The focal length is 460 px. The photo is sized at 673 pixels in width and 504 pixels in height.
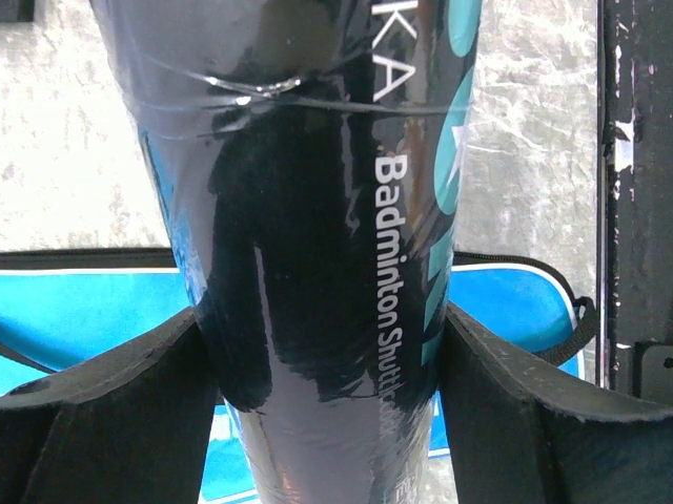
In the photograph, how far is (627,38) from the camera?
26.7 centimetres

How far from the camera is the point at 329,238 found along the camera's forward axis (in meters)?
0.083

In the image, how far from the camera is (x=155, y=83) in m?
0.074

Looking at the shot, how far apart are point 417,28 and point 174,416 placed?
0.306 feet

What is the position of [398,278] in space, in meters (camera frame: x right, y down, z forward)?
(0.013, 0.005, 0.092)

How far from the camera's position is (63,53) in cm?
32.8

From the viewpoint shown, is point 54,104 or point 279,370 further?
point 54,104

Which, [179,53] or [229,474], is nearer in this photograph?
[179,53]

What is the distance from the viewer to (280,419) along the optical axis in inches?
4.32

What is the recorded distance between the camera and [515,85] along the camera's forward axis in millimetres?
277

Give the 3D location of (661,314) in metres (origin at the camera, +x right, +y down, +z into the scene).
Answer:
(0.193, 0.037, 0.259)

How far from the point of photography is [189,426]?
0.373 feet

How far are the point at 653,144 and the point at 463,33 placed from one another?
25.5cm

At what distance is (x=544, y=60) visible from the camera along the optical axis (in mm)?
275

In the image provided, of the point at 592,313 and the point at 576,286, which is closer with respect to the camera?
the point at 592,313

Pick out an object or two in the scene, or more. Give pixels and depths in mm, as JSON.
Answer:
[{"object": "tube", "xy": [318, 210], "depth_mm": 80}, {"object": "bag", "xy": [12, 315], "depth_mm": 314}]

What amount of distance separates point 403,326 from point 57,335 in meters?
0.295

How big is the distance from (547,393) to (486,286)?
192 mm
